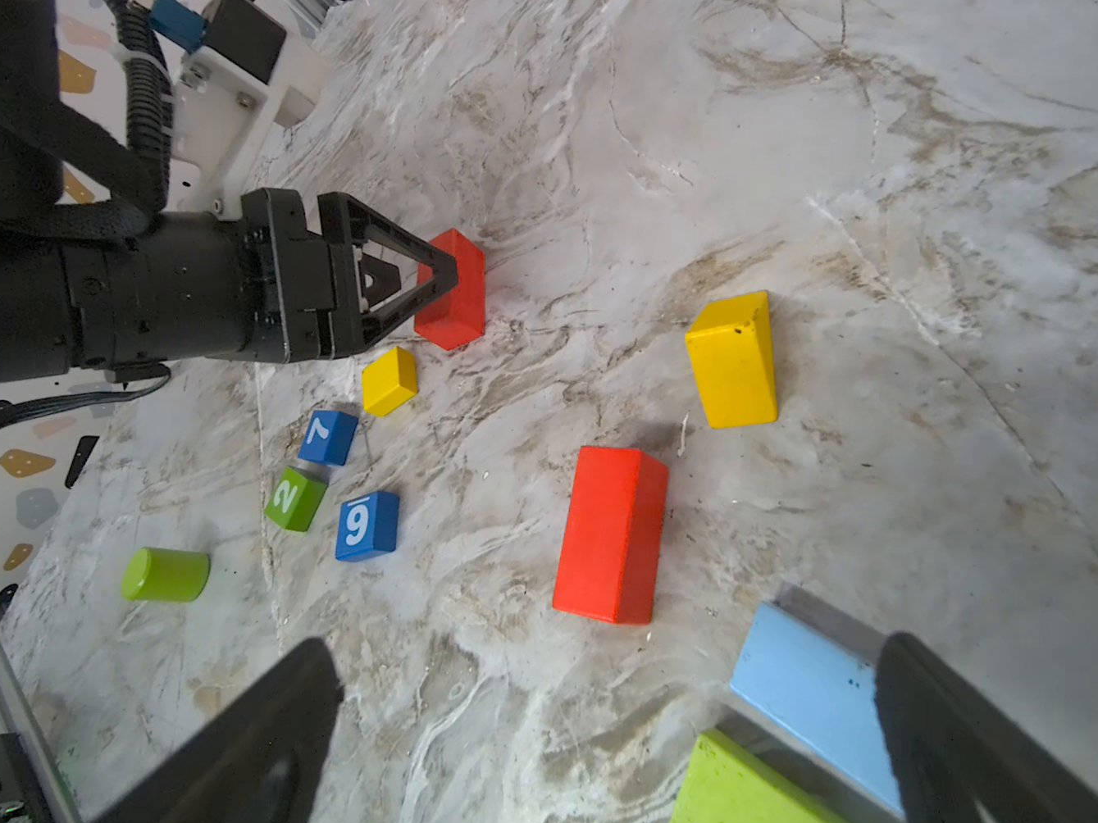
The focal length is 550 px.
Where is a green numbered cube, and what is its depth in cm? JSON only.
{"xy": [299, 492], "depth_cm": 33.8}
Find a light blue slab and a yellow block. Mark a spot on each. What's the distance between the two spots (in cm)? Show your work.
Light blue slab: at (808, 684), depth ~ 17.6 cm
Yellow block: at (731, 331), depth ~ 21.8 cm
Gap across the image ~ 10.8 cm
Depth gap = 21.8 - 17.6 = 4.2 cm
Straight-line distance = sqrt(gap across the image**2 + depth gap**2) = sqrt(10.8**2 + 4.2**2) = 11.6 cm
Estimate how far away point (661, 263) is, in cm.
28.5
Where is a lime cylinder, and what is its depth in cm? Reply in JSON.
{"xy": [168, 574], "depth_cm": 35.8}
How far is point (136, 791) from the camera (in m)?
0.06
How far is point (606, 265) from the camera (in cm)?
30.3
